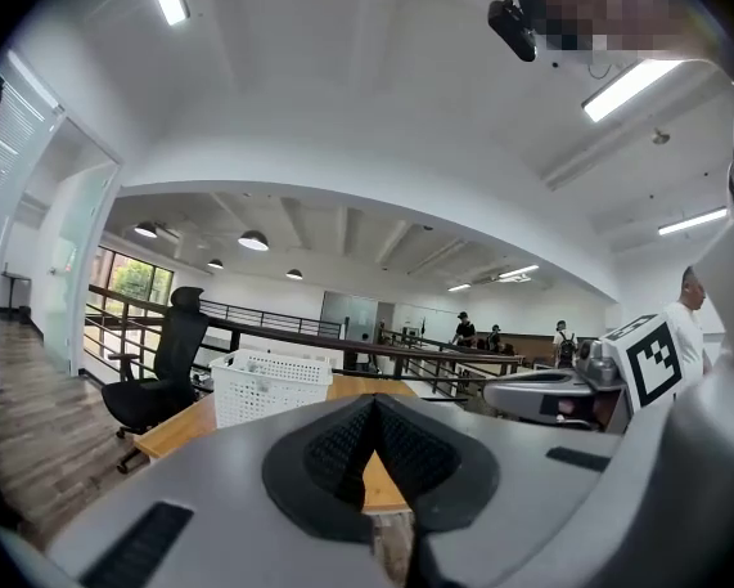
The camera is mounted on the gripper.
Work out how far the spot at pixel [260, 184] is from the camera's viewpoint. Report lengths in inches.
approx. 54.4 in
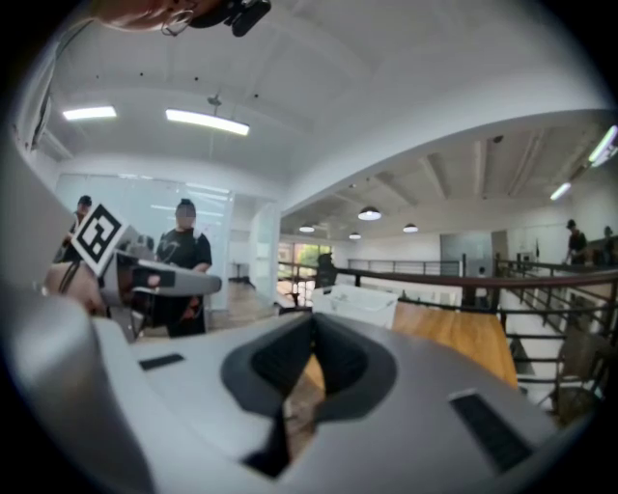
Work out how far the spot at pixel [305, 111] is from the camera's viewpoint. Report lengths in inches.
approx. 85.4 in
